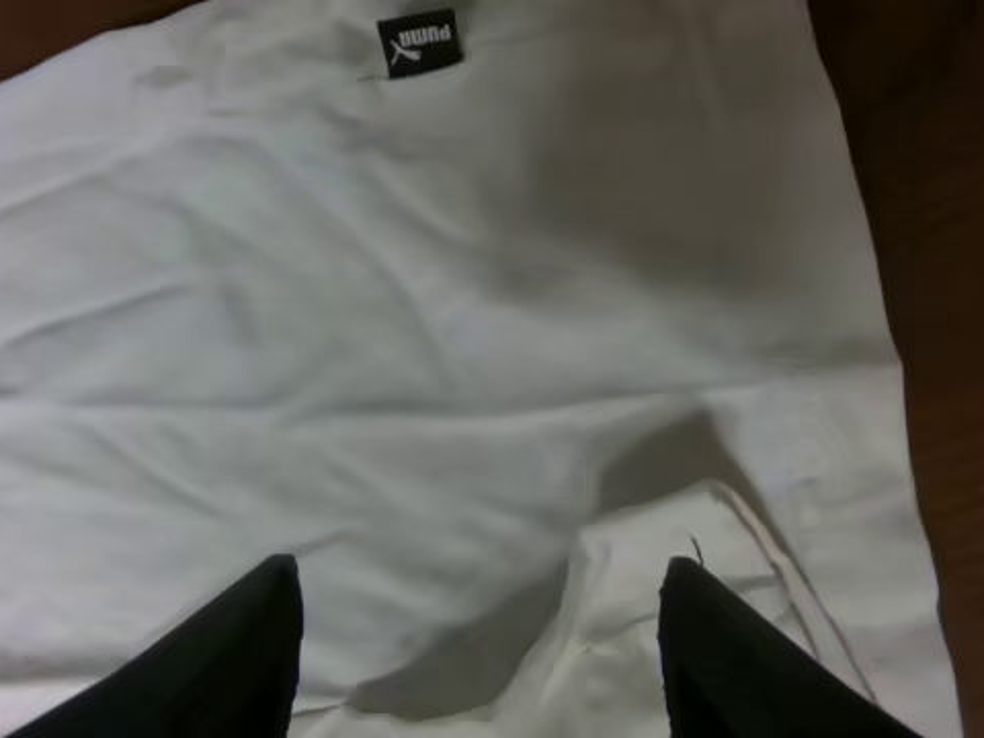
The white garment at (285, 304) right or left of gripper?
left
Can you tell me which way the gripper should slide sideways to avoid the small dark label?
right
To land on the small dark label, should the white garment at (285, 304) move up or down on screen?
up
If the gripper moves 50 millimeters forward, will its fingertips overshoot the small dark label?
no
